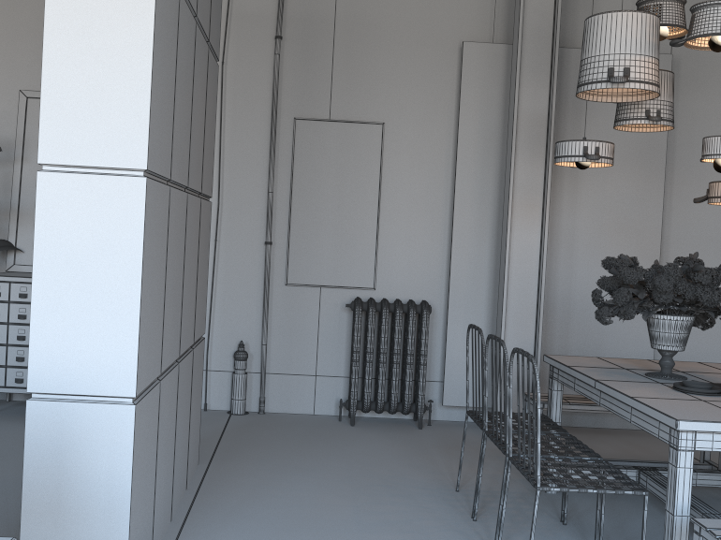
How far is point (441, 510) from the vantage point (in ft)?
14.6

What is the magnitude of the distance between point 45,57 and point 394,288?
13.5ft

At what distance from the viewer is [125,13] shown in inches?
115

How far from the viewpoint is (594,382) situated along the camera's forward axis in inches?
162

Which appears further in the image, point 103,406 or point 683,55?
point 683,55

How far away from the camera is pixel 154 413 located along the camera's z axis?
132 inches

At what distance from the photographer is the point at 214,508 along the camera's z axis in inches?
167

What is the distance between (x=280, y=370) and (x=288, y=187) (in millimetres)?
1457

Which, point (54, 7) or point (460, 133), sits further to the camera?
point (460, 133)

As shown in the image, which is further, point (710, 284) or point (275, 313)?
point (275, 313)

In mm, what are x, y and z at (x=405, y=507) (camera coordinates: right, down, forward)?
(241, 1266, 4454)

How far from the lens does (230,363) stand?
660 cm

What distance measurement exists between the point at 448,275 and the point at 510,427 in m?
2.98

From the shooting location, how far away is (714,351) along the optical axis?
685 centimetres

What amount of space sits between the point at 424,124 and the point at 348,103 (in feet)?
2.06

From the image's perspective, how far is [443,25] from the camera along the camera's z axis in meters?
6.61

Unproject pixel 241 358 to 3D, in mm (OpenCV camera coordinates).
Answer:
(-933, 694, 6470)

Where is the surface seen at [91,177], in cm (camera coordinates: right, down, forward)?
(-96, -33, 293)

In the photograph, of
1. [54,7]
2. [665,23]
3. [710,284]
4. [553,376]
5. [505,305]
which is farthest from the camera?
[505,305]

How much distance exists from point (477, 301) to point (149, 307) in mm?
3810

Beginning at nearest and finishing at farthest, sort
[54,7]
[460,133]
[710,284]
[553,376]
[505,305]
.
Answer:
[54,7], [710,284], [553,376], [505,305], [460,133]

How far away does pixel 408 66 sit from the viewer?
660cm

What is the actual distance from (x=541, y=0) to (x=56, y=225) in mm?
4302
